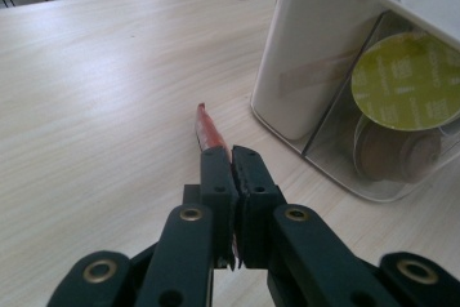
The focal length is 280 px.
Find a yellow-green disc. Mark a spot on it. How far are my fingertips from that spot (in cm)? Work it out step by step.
Where the fingertips would meet: at (225, 170), depth ≈ 11.4 cm
Yellow-green disc: at (412, 80), depth ≈ 14.4 cm
Ahead = object depth − fingertip depth = 14.4 − 11.4 = 3.0 cm
Right of the fingertips ≈ 10.0 cm
Down from the fingertips ≈ -4.5 cm
Distance = √(ahead² + right² + down²) = √(3.0² + 10.0² + (-4.5)²) = 11.4 cm
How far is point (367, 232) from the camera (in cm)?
19.1
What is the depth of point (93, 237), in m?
0.17
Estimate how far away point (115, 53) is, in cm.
29.7
